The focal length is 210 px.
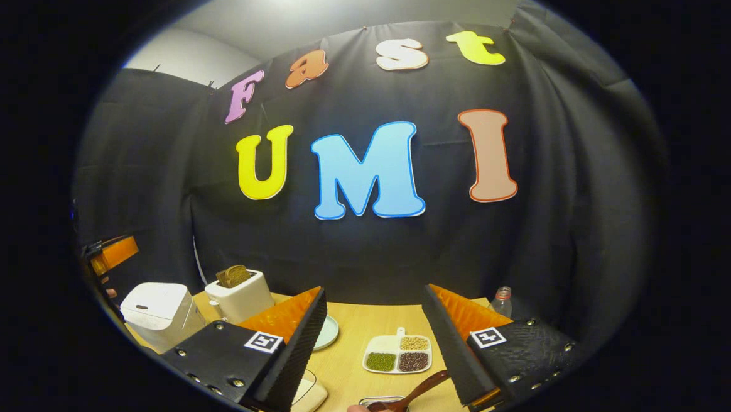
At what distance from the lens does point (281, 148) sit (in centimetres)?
65.4

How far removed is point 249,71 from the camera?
2.318 ft

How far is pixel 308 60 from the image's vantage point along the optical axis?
62.2 cm

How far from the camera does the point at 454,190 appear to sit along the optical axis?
49.6 cm

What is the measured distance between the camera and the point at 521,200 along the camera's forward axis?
0.442 metres

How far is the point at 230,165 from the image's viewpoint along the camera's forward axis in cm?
72.0

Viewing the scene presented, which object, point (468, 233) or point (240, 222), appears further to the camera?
point (240, 222)

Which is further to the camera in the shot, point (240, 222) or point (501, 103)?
point (240, 222)

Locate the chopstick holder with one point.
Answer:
(389,400)

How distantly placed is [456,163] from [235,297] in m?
0.752

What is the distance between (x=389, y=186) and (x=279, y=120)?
517 millimetres

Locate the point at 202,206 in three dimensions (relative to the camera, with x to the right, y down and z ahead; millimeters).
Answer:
(-849, 3, 793)

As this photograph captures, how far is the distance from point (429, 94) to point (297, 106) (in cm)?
46.9

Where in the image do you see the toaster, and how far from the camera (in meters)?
(238, 294), 0.446 meters

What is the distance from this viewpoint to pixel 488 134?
450 mm

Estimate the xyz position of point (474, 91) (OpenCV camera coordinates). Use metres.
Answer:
(0.333, -0.399, 0.456)

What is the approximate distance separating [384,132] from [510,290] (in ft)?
1.774

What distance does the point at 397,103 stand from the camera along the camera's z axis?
20.86 inches

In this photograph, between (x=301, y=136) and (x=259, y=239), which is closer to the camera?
(x=301, y=136)
